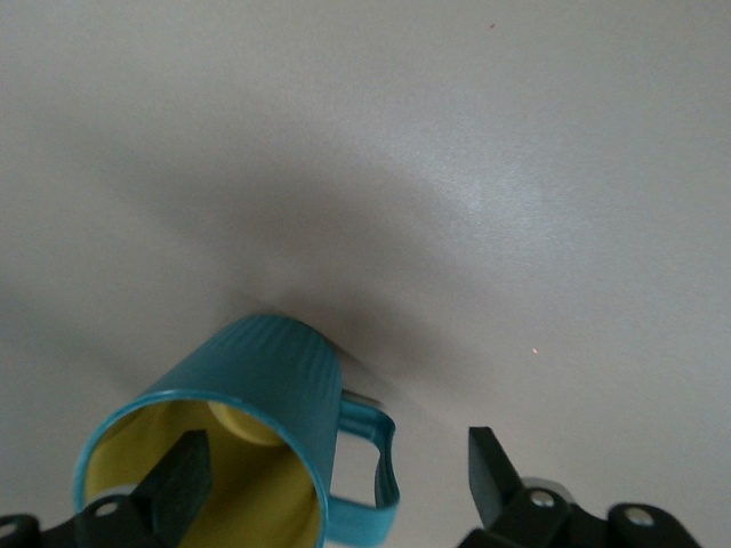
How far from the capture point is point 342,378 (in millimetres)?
230

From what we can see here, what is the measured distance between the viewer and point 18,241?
223 mm

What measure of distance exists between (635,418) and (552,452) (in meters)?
0.046

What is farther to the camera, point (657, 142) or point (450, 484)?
point (450, 484)

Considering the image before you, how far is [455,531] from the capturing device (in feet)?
0.800

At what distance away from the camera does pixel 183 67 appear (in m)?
0.204

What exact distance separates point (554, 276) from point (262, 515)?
0.565 ft

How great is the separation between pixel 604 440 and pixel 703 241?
110 millimetres

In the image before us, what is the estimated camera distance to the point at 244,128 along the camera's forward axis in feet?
0.682

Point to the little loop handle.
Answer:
[376, 468]

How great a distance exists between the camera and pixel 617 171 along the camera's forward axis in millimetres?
203

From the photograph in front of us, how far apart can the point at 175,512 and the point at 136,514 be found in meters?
0.023

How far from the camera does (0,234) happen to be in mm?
223

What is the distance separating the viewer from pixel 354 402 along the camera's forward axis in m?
0.229

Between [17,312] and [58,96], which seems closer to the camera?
[58,96]

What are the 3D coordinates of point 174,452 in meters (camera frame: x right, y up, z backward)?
(-0.058, -0.053, -0.131)

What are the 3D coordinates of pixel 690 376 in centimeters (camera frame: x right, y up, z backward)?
(16.2, -5.1, -22.0)

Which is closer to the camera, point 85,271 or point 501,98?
point 501,98
